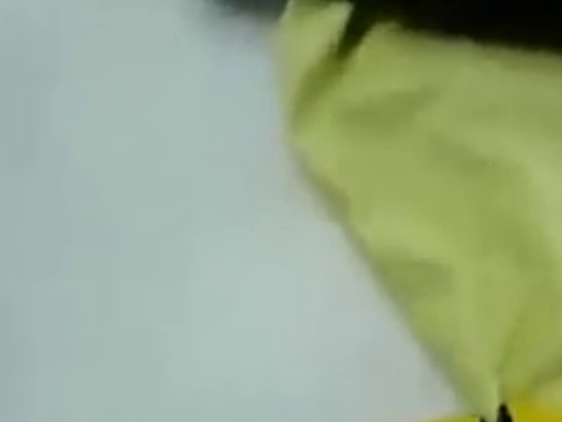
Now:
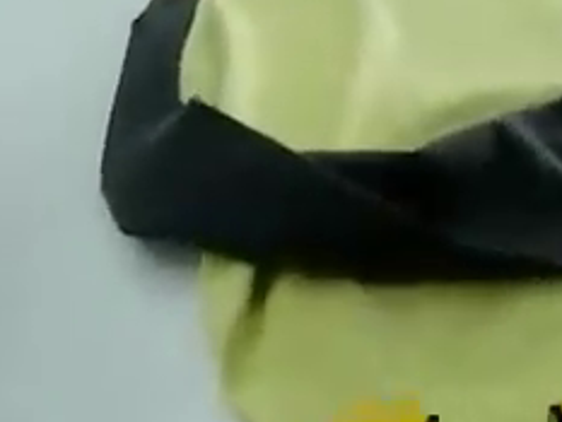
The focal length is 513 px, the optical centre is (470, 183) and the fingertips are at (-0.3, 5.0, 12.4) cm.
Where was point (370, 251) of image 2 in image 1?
[497, 3]
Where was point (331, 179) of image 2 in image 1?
out of view
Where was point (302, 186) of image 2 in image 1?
out of view
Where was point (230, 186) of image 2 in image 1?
out of view
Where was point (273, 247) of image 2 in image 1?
out of view
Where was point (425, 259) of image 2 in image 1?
[554, 25]
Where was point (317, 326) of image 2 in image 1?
[413, 78]
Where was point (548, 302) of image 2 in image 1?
out of view
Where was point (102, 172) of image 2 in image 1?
out of view
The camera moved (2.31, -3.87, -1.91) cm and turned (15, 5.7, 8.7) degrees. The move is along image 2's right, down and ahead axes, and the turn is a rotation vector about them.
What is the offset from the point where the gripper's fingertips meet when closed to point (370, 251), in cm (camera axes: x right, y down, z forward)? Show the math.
In image 1: (497, 3)
Lens distortion: too large to triangulate
Estimated depth ≈ 17.9 cm
Right of the camera ≈ -3.6 cm
Down from the camera ≈ 2.5 cm
From the fingertips = (right, down, depth) - fingertips = (-3.6, 2.5, 17.9) - (-0.3, 5.0, 12.4) = (-3.3, -2.5, 5.5) cm
Between the fingers? no
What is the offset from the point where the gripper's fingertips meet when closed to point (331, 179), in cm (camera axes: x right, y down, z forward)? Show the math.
In image 1: out of view, so can't triangulate
Estimated depth ≈ 17.4 cm
Right of the camera = (x - centre x) × depth / focal length = (331 - 470) × 17.4 / 513 = -4.7 cm
Down from the camera = (y - centre y) × depth / focal length = (179 - 183) × 17.4 / 513 = -0.1 cm
From the fingertips = (right, down, depth) - fingertips = (-4.7, -0.1, 17.4) - (-0.3, 5.0, 12.4) = (-4.4, -5.1, 5.0) cm
Between the fingers? no
